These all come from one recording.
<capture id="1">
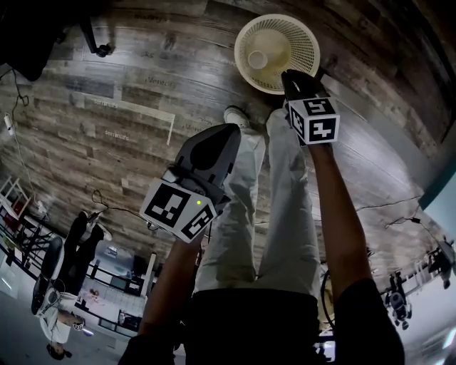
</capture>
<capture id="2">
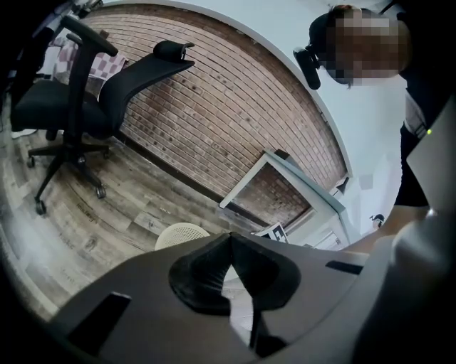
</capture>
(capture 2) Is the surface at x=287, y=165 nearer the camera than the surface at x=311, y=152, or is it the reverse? surface at x=287, y=165
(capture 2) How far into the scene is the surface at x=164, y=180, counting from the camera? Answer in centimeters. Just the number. 88.4
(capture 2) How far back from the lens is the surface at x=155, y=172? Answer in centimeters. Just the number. 86.9
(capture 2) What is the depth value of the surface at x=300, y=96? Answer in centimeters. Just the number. 70.1
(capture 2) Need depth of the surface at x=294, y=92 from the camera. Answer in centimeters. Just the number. 68.7
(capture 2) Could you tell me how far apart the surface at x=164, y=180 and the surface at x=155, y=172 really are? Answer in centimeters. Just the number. 11.7
